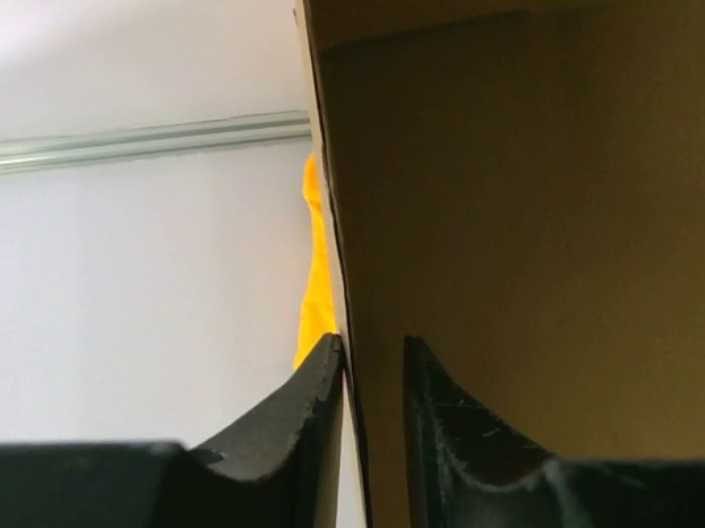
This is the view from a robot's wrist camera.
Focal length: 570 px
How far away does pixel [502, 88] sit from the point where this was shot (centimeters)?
Around 16.8 cm.
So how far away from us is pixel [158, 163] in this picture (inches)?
Pixel [158, 163] sits about 31.4 in away.
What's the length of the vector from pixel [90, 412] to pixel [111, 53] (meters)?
0.409 m
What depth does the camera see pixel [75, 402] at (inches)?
It's 26.6 in away.
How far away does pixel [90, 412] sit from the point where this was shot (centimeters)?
It's about 67.4 cm away.
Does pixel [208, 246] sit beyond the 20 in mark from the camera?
yes
